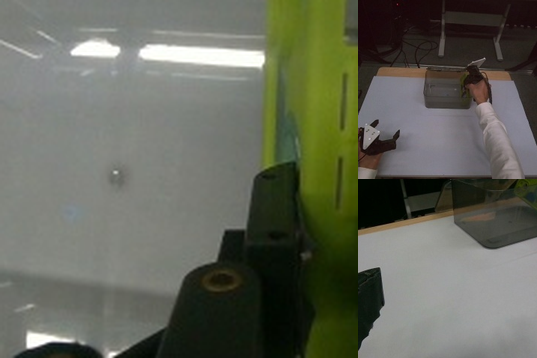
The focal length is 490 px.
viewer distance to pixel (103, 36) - 207 mm.
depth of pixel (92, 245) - 204 mm.
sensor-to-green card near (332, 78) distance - 75 mm.
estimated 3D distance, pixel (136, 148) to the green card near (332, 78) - 131 mm.
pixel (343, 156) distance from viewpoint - 78 mm.
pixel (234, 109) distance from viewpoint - 185 mm.
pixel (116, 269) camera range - 200 mm.
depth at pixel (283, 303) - 75 mm.
